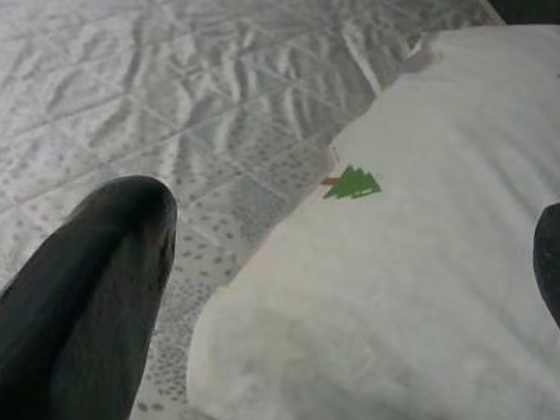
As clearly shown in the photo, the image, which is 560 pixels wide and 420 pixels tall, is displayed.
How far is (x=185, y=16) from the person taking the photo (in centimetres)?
86.5

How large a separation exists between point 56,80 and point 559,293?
0.708 metres

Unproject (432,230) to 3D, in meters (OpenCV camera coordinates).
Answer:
(0.103, 0.014, 0.375)

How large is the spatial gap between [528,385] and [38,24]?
76.1 centimetres

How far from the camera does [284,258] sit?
406mm

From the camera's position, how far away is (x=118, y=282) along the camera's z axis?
0.253 feet

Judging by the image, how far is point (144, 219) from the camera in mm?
88

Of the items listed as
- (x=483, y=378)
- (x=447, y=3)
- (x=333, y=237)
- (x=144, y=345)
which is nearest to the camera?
(x=144, y=345)

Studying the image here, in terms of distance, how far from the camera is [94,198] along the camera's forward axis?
8.9cm

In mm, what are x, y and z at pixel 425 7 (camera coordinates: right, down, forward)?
(268, -374, 1008)

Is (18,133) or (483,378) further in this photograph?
(18,133)

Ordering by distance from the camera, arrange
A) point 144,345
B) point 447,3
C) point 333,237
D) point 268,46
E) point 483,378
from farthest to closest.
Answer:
point 447,3, point 268,46, point 333,237, point 483,378, point 144,345

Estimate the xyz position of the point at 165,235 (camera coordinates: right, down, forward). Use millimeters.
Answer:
(-19, 4, 99)

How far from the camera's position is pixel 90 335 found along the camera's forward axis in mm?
69

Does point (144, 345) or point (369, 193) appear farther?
point (369, 193)

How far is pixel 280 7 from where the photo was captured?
3.055 feet

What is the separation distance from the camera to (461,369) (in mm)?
329

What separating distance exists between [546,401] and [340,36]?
2.267 ft

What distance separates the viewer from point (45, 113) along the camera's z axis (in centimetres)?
65.0

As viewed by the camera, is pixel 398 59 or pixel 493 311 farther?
pixel 398 59

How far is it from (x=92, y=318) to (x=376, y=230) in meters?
0.330

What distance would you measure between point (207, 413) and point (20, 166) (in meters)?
0.327
